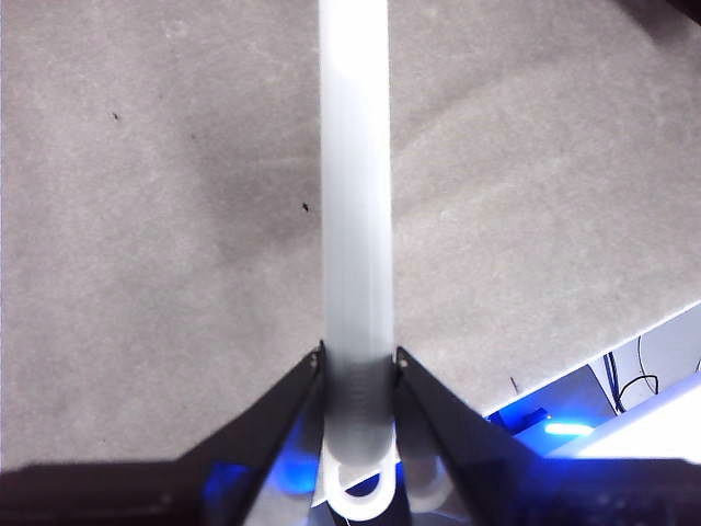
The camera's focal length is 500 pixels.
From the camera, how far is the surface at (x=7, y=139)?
~11.3 in

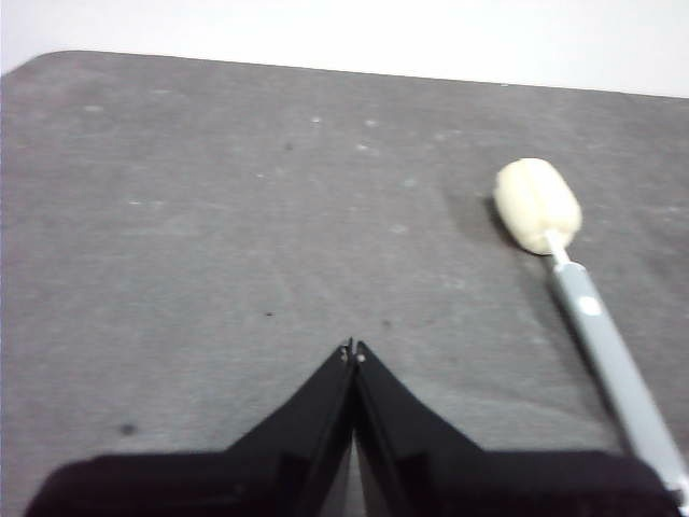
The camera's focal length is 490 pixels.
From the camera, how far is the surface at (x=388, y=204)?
~16.5 in

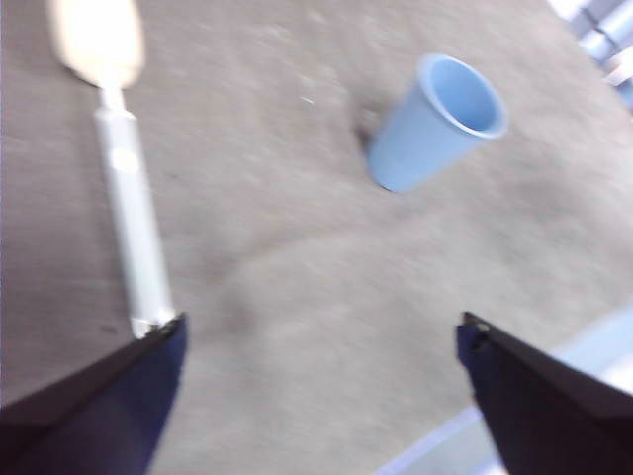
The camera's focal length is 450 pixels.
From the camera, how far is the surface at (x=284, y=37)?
~18.3 in

